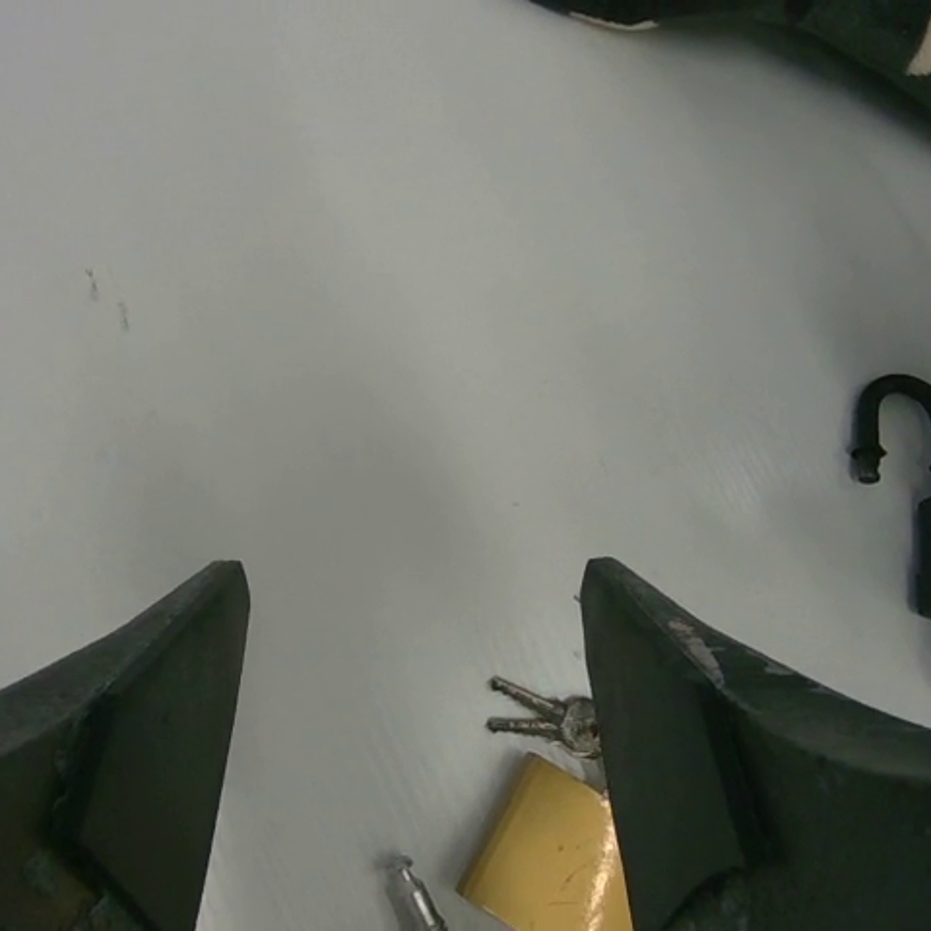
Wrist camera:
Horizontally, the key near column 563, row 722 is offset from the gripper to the right.
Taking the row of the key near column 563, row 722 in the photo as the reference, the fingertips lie above it.
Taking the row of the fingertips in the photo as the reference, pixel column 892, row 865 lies below it.
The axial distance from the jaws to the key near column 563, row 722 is 0.04 meters.
